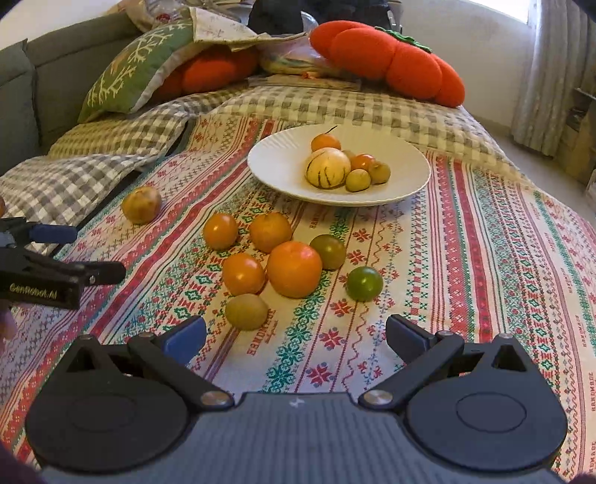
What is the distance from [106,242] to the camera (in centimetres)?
27.5

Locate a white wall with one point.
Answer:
(480, 48)

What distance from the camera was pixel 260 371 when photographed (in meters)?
0.173

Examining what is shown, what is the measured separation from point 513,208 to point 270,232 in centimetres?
34.7

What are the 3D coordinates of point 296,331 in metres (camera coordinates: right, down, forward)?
(0.001, 0.056, 0.194)

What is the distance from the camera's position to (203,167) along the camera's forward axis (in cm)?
39.3

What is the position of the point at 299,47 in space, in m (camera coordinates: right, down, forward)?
(0.011, -0.531, 0.573)

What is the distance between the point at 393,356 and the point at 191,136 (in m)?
0.475

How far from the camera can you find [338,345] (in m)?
0.185

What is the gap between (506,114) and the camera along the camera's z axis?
1534mm

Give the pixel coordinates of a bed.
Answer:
[484, 231]

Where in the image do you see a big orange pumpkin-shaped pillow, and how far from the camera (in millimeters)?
(391, 63), 406 millimeters

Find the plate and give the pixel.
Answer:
[402, 185]

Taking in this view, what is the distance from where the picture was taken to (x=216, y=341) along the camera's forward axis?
0.621 ft

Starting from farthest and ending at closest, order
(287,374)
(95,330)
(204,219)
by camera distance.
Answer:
(204,219) > (95,330) > (287,374)

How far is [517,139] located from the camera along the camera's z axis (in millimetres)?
1478

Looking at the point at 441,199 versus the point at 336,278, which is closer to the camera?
the point at 336,278

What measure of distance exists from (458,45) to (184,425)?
2419mm

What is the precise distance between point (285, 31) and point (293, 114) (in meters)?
0.802

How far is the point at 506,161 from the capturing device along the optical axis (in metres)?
0.345

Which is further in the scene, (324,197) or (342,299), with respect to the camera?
(324,197)
